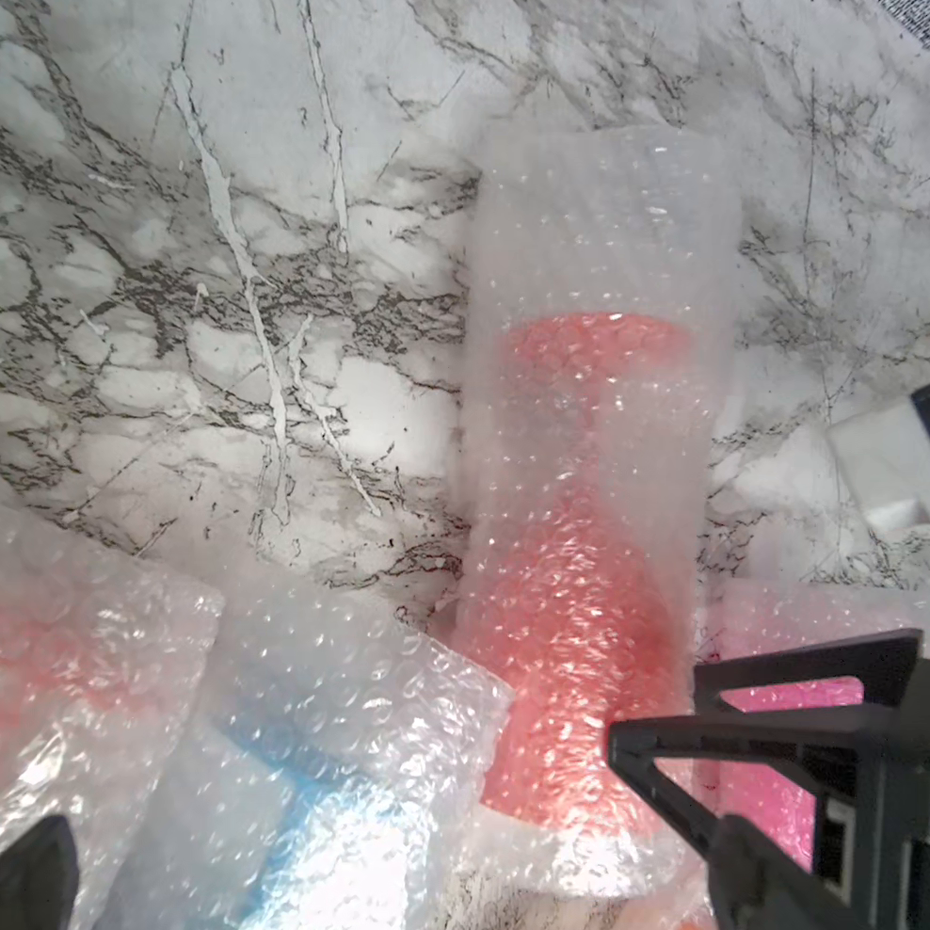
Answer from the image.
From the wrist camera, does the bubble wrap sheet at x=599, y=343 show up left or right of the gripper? Right.
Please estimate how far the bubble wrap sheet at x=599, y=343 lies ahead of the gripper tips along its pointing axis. 16.8 centimeters.
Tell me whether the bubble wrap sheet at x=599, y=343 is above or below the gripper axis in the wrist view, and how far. 2.8 centimeters up.
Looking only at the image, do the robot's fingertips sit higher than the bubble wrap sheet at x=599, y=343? No.
